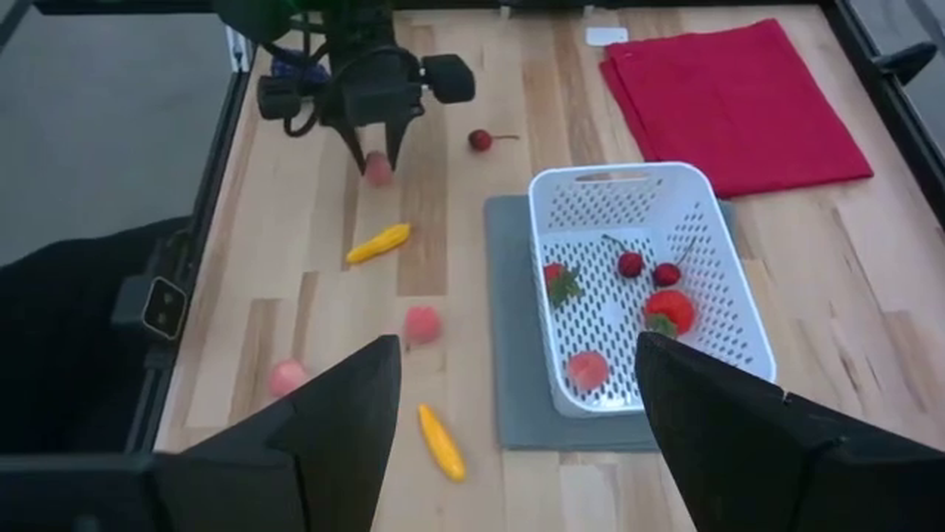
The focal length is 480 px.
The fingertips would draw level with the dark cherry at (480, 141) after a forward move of 42.0 cm.
